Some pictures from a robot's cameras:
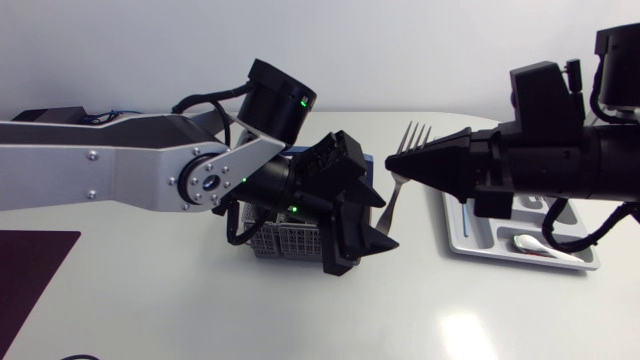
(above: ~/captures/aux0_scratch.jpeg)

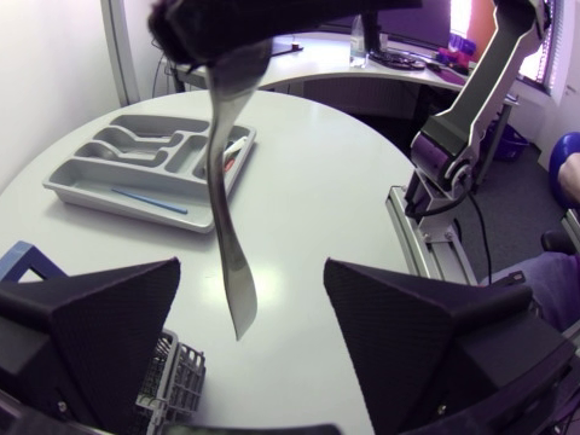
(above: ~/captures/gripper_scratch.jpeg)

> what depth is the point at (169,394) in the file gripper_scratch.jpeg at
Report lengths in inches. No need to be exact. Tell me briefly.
Close to 6 inches.
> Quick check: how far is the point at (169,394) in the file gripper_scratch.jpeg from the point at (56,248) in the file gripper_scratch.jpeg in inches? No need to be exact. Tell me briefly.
Approximately 14 inches.
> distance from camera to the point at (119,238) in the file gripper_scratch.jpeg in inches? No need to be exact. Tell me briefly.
14 inches.
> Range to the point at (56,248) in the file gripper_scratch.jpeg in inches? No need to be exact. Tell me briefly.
I'd say 13 inches.
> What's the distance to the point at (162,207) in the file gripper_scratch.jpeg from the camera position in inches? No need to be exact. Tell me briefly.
Depth: 16 inches.
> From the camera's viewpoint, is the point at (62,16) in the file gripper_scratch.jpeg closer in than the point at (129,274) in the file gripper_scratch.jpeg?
No
